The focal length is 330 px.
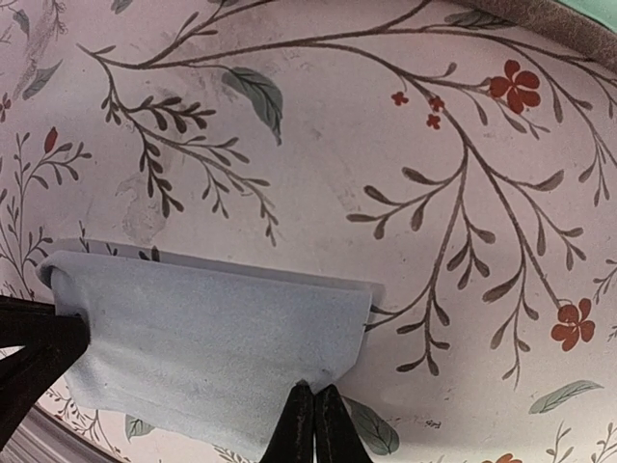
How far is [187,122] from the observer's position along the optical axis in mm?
89

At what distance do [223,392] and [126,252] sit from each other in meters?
0.058

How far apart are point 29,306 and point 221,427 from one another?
0.094m

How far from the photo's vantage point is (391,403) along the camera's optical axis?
9.1cm

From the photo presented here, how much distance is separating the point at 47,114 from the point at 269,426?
0.491 feet

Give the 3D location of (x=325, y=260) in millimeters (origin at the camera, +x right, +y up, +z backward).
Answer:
(4, -8, -88)

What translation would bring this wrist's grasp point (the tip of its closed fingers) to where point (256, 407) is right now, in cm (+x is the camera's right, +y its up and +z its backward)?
(-1.9, -0.7, -0.5)

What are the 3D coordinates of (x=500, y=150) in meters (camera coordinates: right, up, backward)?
(0.050, 0.021, -0.075)

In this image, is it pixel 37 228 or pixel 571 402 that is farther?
pixel 37 228

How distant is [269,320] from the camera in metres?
0.092

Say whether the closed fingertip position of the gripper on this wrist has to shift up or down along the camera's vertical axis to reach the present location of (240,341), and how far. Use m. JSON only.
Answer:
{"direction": "up", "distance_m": 0.018}

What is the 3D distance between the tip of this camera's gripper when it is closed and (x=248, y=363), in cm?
2.3

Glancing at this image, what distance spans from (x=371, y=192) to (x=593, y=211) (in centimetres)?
6.8

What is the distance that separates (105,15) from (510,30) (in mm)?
138

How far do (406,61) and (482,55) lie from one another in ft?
0.072

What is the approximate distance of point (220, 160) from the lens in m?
0.089

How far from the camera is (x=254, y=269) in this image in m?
0.092

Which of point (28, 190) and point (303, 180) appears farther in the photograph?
point (28, 190)

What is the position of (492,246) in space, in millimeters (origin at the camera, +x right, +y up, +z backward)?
(49, -5, -79)

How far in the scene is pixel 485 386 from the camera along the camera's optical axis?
8.4cm

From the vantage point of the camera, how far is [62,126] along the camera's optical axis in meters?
0.099

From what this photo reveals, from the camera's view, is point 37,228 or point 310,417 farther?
point 37,228

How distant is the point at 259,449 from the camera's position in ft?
0.338

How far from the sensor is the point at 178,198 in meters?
0.093

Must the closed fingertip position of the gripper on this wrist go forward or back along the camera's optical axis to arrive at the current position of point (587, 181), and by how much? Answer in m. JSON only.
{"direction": "back", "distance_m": 0.023}
